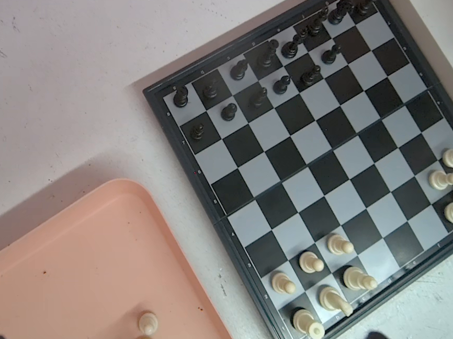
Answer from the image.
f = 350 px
With the pink tray at column 61, row 293 as the goal, is the required motion of the board at column 320, row 162 to the left or to the right in the image?
A: right
B: left
Answer:
B
Does the width of the board at column 320, row 162 fall short of 0.2 meters?
A: Yes
B: No
Answer:
B
In the image, to move the pink tray at column 61, row 293 to the board at column 320, row 162, is the direction down or up?
A: down
B: up
Answer:
B
